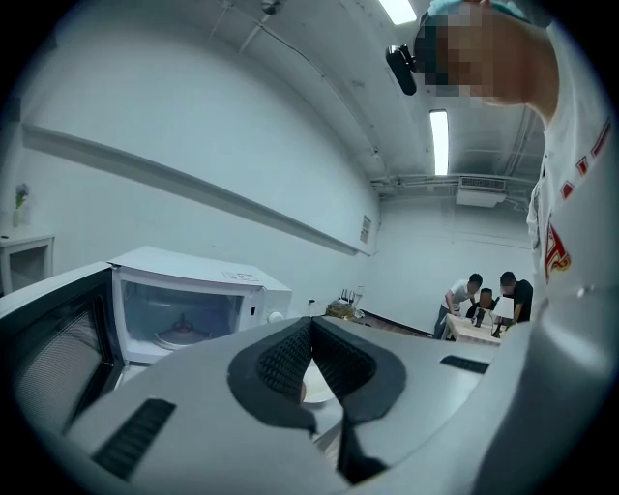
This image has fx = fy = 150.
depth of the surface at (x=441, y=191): 2.56 metres
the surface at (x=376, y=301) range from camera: 3.15 metres
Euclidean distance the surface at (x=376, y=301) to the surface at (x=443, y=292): 1.46 metres
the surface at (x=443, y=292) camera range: 2.26 metres
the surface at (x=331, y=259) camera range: 2.47 metres
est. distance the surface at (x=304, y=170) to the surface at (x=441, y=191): 3.23 metres
